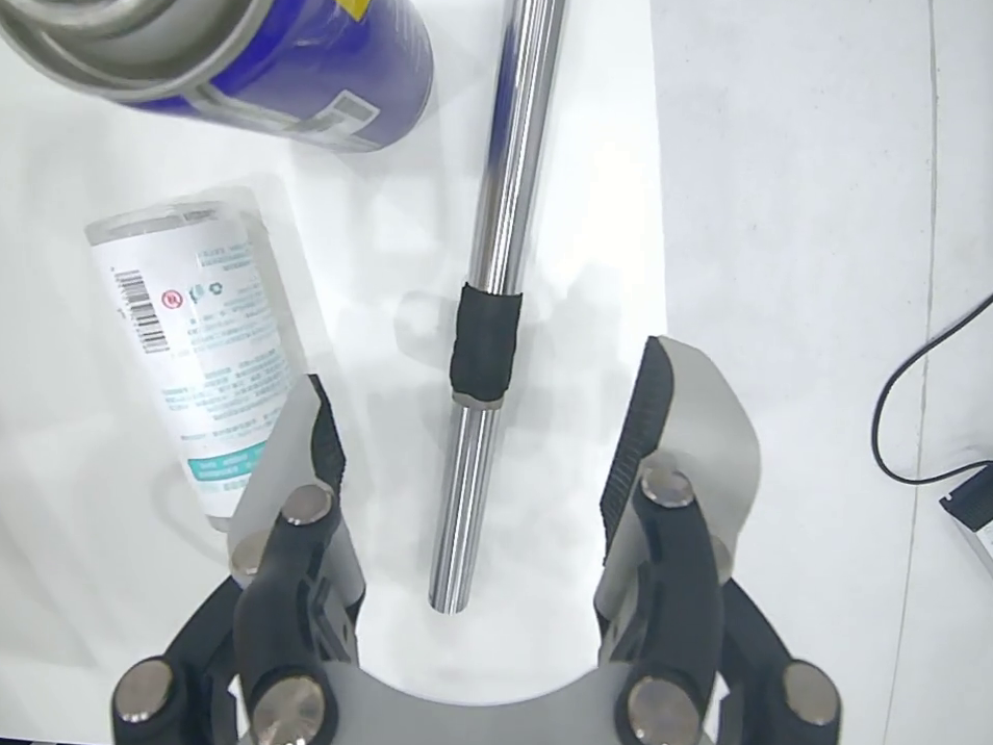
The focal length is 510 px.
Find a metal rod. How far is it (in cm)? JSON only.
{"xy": [515, 113], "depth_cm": 13.4}
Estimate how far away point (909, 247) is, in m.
0.674
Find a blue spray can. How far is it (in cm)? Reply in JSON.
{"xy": [265, 9], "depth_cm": 5.7}
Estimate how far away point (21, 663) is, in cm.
23.4
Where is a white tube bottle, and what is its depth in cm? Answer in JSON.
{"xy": [203, 322], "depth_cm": 13.1}
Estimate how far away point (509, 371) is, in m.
0.155
